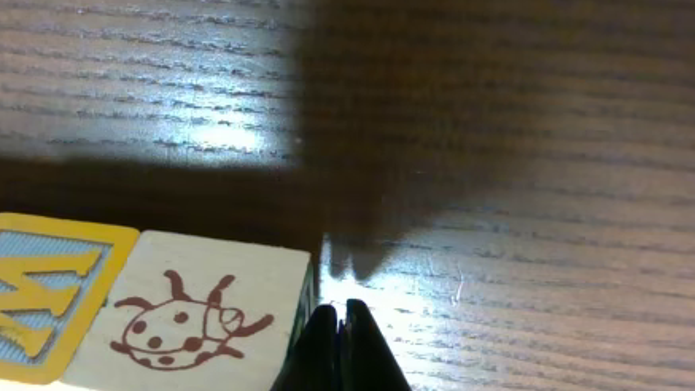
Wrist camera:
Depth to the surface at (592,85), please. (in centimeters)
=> 8.5 cm
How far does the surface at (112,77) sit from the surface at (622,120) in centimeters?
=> 8.9 cm
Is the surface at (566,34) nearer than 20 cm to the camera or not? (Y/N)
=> Y
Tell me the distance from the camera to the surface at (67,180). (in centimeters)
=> 10.0 cm
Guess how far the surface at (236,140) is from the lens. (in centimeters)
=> 9.4 cm
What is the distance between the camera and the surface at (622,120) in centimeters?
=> 8.8 cm
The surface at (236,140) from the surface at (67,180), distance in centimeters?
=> 3.7 cm
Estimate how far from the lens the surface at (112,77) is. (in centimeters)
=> 9.0 cm
